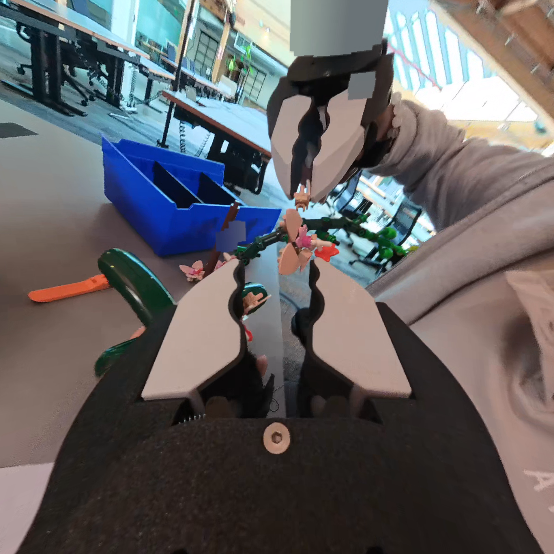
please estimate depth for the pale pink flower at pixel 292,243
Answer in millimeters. 137 mm or so.
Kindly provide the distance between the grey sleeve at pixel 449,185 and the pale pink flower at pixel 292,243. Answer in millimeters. 323 mm or so.
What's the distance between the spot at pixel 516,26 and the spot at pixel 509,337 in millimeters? Close to 5023 mm.
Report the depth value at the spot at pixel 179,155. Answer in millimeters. 492 mm from the camera.
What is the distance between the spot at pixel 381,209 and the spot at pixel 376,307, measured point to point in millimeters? Roughly 4151 mm.
